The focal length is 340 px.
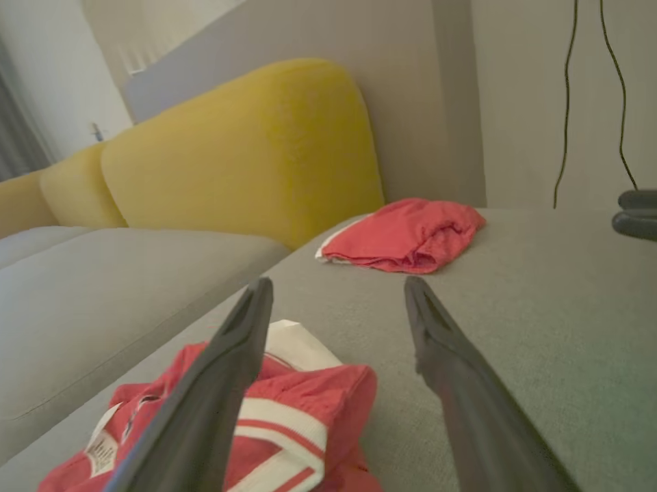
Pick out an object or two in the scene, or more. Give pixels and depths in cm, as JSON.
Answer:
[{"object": "garment", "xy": [308, 409], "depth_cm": 15.1}]

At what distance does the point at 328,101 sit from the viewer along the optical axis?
0.734 metres

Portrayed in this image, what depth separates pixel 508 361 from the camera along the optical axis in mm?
236

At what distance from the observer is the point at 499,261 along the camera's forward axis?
36.0 cm

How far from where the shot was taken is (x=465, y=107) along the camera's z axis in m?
0.797

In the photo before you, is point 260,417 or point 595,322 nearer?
point 260,417

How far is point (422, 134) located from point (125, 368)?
758 millimetres

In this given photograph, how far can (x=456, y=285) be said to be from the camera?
1.090 feet

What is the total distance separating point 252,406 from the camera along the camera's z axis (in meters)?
0.158

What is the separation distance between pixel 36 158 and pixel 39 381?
10.873ft

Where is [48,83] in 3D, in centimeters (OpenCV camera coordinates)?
(-175.9, -102.3, 209.1)

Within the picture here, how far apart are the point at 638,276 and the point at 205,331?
451 millimetres

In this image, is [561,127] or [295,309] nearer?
[295,309]

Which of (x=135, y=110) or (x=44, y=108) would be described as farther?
(x=44, y=108)

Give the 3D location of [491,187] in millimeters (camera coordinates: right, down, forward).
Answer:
(446, -161, 911)

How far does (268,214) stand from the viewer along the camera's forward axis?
0.788 meters

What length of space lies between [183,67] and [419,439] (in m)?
1.428

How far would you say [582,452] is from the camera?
17.4cm
